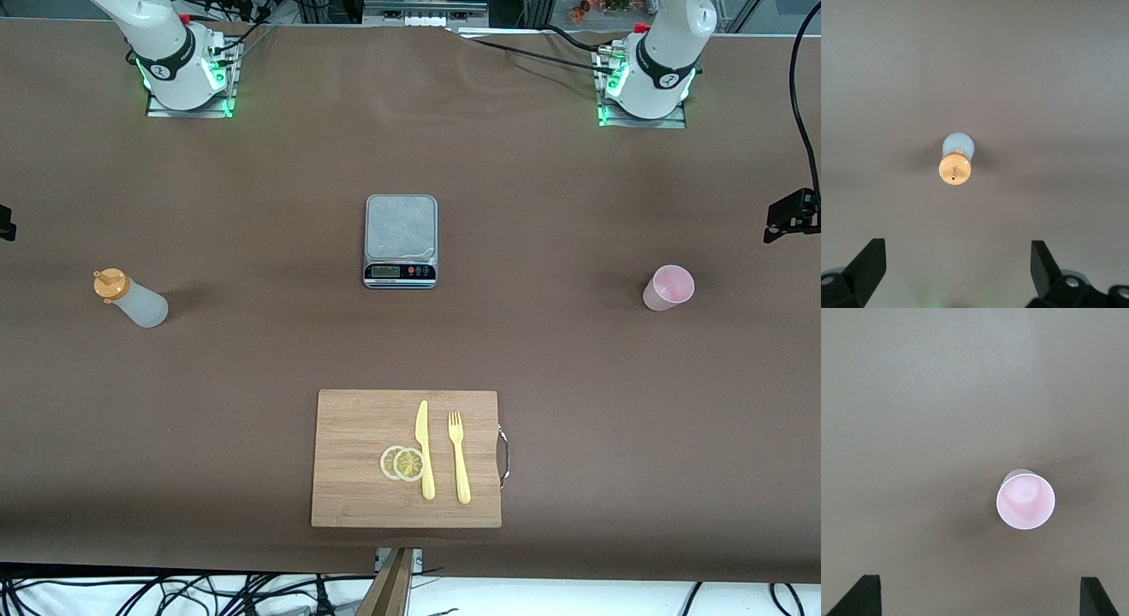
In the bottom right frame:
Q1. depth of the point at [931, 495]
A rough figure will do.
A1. 53 cm from the camera.

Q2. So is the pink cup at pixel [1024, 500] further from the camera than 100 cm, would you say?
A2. No.

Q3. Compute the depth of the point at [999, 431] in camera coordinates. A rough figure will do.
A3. 51 cm.

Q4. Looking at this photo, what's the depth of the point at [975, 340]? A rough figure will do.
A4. The depth is 48 cm.

